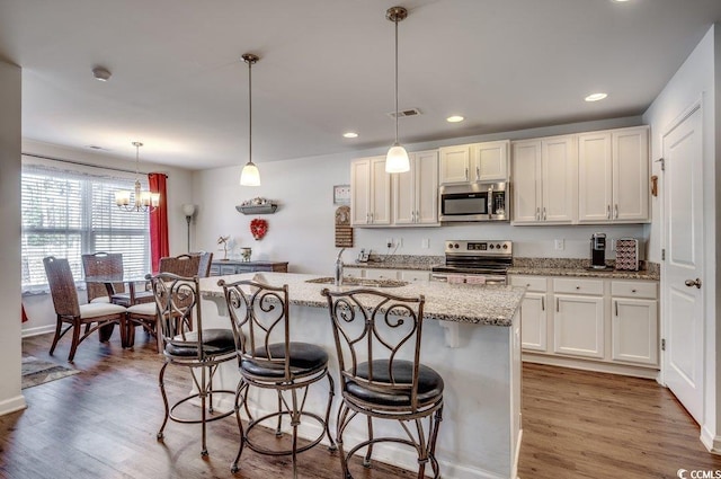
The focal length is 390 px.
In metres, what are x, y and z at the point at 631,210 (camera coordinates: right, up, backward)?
(2.48, 0.27, -3.54)

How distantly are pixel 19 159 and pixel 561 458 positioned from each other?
158 inches

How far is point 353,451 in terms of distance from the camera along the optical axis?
1.80m

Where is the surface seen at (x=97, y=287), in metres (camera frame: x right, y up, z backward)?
(-3.29, -0.61, -4.83)

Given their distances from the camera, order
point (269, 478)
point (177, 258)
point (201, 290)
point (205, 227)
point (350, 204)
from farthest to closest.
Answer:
point (205, 227)
point (350, 204)
point (177, 258)
point (201, 290)
point (269, 478)

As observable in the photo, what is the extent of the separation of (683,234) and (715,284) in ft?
1.97

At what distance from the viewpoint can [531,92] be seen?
10.4ft

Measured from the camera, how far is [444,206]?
4.34m

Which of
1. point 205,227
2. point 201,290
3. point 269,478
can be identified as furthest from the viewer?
point 205,227

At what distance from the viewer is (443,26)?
221cm

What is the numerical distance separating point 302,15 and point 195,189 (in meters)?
5.30

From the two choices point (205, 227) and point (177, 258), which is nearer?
point (177, 258)

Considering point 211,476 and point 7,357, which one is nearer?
point 211,476

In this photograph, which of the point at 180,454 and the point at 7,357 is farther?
the point at 7,357

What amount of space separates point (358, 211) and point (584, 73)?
276 cm

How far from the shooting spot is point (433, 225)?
15.0ft

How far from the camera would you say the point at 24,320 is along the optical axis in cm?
461

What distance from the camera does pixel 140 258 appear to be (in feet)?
19.7

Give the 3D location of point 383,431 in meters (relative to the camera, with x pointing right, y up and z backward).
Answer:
(0.13, -1.04, -2.10)

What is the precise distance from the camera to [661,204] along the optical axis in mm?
3160

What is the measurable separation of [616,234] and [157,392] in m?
4.39

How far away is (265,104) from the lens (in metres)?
3.46

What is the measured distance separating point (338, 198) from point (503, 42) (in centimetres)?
326
